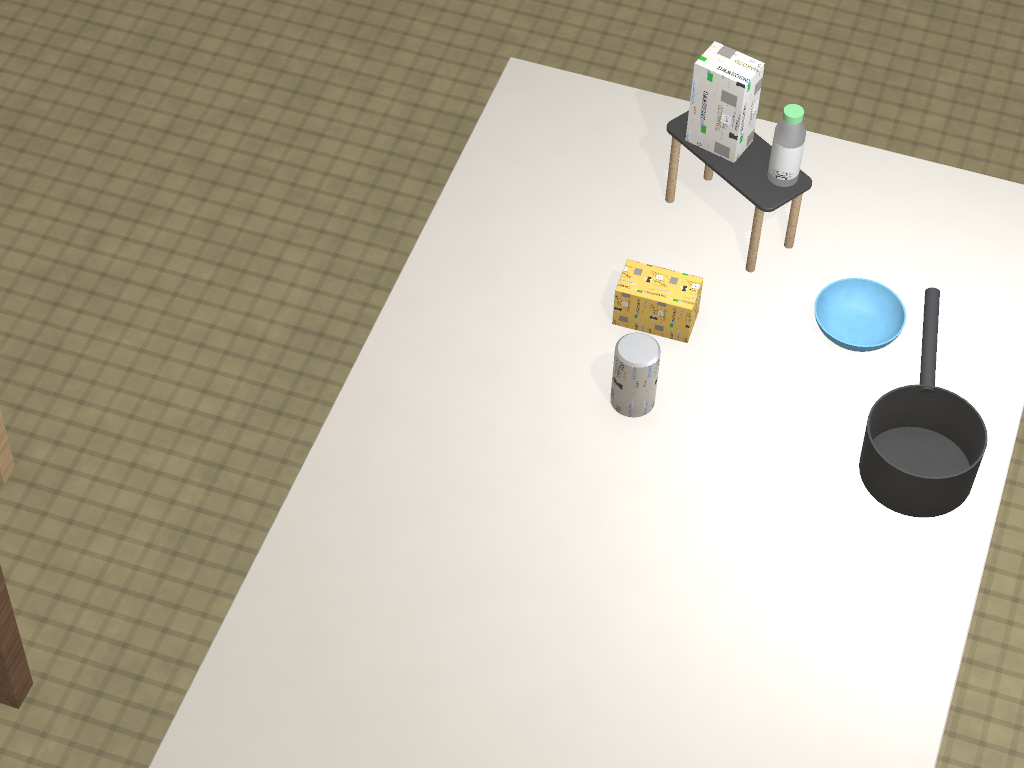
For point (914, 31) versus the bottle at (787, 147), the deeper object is point (914, 31).
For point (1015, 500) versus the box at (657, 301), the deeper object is point (1015, 500).
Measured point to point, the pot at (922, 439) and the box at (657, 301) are 1.4 feet apart.
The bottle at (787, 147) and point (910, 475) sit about 1.8 feet from each other.
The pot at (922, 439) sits 10.4 feet from the camera.
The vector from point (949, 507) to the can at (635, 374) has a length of 1.6 feet.
